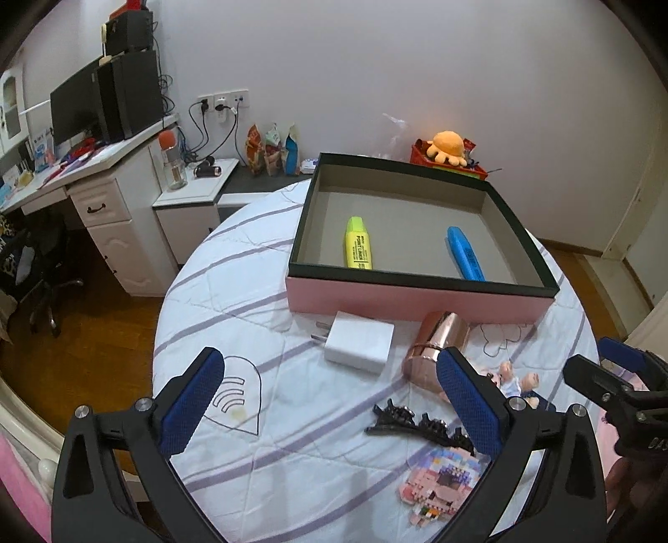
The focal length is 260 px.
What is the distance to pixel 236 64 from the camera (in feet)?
2.558

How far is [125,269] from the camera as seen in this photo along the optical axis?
0.913 meters

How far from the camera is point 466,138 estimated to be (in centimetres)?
102.4

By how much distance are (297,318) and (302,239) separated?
0.074 metres

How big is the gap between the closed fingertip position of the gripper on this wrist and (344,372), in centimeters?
8.0

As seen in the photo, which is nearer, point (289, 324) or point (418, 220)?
point (289, 324)

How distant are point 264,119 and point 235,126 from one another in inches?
5.69

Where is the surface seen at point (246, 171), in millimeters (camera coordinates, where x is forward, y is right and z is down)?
(1090, -378, -481)

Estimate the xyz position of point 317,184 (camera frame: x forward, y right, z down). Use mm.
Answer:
(335, -14, -123)

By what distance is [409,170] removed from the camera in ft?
1.165

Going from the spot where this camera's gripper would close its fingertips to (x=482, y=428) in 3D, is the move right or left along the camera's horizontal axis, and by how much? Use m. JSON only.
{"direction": "right", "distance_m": 0.051}

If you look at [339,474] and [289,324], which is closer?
[339,474]

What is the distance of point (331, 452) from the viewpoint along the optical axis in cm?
15.1

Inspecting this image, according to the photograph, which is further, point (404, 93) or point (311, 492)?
point (404, 93)

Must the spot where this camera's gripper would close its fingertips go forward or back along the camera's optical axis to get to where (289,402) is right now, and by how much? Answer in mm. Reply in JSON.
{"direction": "forward", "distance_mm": 45}

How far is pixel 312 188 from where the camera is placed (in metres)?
0.295

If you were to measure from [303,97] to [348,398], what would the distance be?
1148mm

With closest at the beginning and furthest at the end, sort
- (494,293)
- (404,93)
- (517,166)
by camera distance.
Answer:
(494,293) → (404,93) → (517,166)

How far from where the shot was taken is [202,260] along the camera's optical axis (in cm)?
27.1

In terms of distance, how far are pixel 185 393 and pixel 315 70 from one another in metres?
1.181

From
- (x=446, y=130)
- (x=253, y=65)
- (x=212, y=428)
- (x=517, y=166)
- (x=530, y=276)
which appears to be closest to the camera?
(x=212, y=428)

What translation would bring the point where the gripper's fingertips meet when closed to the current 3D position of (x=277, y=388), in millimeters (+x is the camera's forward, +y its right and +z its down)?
(52, -39, 53)

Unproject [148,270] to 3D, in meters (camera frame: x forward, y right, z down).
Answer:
(0.934, -0.791, -0.020)

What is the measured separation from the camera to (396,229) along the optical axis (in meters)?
0.321

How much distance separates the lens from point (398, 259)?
0.284 m

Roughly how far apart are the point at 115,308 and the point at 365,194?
1.376 metres

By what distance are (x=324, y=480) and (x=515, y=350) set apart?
0.220 meters
